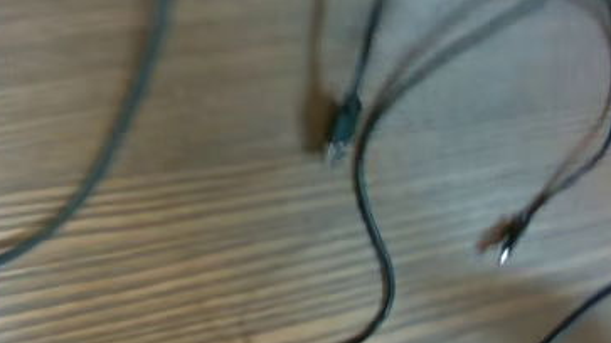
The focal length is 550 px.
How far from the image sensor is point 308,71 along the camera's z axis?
0.23m

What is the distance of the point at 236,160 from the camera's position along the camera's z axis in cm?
23.0

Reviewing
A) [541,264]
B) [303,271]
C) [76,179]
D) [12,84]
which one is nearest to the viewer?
[12,84]

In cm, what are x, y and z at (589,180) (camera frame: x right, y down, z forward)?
(15.9, 0.7, 33.6)

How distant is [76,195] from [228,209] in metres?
0.07

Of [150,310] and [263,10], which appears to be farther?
[150,310]

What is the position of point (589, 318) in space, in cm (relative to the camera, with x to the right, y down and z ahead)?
(19.3, 10.2, 39.8)

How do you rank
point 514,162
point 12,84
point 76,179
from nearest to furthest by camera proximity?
point 12,84, point 76,179, point 514,162

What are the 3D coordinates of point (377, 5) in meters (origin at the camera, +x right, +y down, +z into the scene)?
(0.028, -0.066, 0.234)

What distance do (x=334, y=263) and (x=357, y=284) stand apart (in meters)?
0.02

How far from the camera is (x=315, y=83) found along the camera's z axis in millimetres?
234

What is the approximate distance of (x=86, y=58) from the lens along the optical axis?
0.19 m

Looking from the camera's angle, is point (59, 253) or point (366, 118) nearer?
point (59, 253)

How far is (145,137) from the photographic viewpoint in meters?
0.21

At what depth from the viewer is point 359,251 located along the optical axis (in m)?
0.28

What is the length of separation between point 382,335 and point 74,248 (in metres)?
0.18

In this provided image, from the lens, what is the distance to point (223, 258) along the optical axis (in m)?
0.25

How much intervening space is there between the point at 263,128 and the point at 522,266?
0.20 m

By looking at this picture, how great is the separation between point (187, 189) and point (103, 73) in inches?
2.31

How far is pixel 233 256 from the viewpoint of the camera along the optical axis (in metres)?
0.25

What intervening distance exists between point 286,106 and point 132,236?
0.09 metres

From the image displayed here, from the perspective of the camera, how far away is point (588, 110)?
0.31 m

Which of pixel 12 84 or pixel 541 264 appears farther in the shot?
pixel 541 264
